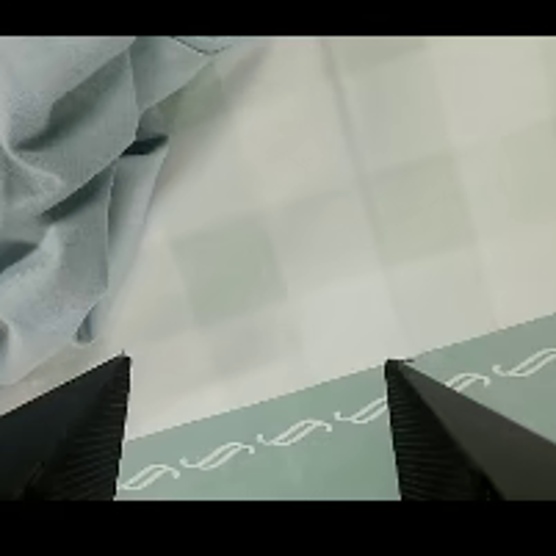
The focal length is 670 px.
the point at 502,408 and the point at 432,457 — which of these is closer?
the point at 432,457

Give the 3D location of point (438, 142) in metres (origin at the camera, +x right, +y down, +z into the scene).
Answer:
(0.063, -0.053, 0.261)

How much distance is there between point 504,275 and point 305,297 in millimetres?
82

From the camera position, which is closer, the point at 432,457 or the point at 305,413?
the point at 432,457

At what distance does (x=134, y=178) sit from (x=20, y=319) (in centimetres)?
7.2

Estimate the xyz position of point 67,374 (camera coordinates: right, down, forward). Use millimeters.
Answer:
(-89, 41, 281)

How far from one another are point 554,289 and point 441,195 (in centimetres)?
6.2

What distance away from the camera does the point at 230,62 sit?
0.831ft

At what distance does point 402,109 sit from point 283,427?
14.0 cm

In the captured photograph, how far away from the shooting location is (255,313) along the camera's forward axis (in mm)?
276

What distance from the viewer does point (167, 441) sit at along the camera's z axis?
0.944 ft

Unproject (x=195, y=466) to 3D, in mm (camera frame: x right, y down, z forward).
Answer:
(-36, 82, 290)

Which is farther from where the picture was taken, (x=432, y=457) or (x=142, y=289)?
(x=142, y=289)

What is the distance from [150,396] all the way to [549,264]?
174 millimetres

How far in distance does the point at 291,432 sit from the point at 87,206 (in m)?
0.128

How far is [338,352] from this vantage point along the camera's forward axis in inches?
11.01

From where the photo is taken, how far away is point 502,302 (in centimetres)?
27.5

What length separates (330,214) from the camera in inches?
10.50

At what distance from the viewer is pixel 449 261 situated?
271mm

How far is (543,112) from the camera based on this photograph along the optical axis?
25.8cm

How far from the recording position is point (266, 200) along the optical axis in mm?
265
